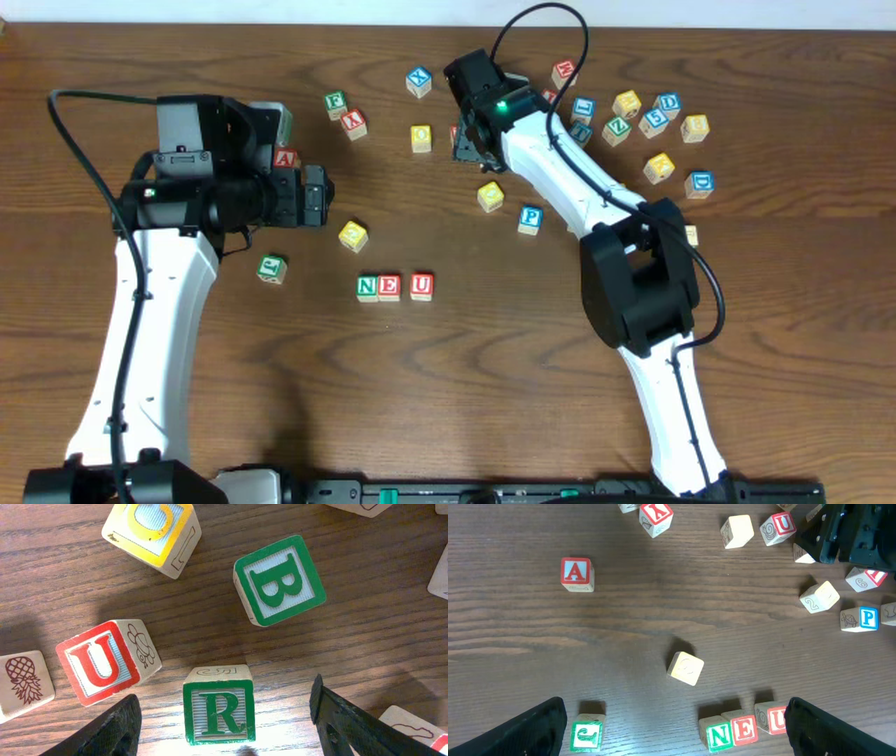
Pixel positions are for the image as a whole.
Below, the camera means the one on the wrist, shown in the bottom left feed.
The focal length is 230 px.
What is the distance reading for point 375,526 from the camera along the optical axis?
4.71 inches

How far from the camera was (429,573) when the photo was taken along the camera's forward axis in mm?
120

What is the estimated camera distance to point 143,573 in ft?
0.409

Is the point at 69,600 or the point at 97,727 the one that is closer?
the point at 97,727

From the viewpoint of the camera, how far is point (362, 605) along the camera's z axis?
0.398 feet

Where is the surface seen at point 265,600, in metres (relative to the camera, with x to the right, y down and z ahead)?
(0.018, -0.011, 0.093)

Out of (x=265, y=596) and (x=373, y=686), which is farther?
(x=373, y=686)

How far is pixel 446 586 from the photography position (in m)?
0.110

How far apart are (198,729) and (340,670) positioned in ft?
0.269

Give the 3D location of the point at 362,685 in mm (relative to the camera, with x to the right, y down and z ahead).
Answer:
(77, 31, 123)

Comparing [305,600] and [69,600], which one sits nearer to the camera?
[305,600]

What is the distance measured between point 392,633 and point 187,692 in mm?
112

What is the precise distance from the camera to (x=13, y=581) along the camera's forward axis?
0.418 ft

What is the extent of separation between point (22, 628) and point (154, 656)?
0.080 meters

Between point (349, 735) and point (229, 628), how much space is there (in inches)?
2.87

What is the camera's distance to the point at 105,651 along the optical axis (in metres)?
0.096

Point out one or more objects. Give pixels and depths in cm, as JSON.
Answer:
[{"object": "pineapple block", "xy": [25, 684], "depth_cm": 11.3}, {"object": "yellow block", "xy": [152, 532], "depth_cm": 9.3}]

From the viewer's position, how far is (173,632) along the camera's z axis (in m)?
0.125
